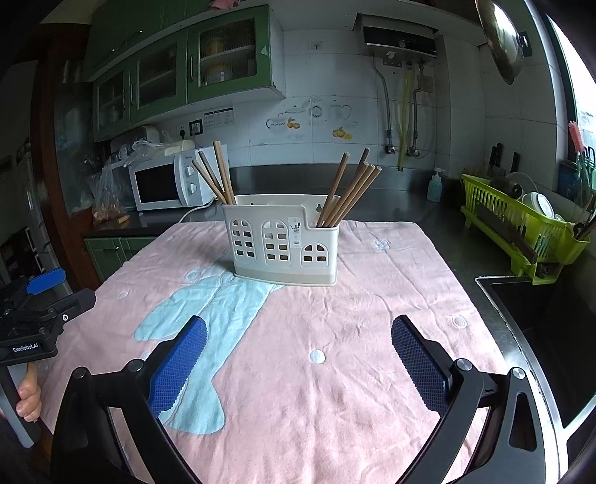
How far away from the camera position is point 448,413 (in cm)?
4.3

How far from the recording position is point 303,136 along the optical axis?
1055mm

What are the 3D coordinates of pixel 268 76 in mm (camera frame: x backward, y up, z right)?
(-663, 656, -109)

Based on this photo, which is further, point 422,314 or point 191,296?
point 191,296

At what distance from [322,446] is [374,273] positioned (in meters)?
0.322

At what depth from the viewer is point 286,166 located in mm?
1125

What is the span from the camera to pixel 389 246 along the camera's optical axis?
515 mm

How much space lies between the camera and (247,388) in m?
0.230

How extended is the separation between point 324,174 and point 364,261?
0.779 metres

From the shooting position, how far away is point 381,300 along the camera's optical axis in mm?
351

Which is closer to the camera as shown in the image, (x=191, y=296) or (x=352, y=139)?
(x=191, y=296)

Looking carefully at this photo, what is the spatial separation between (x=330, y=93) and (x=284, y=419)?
1.222 meters

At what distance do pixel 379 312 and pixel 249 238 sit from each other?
0.799ft

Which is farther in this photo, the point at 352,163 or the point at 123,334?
the point at 352,163

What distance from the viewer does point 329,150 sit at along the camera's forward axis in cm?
107.6

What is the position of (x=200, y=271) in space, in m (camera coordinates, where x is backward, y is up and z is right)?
(-0.455, -0.038, -0.205)

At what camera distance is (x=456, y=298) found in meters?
0.333
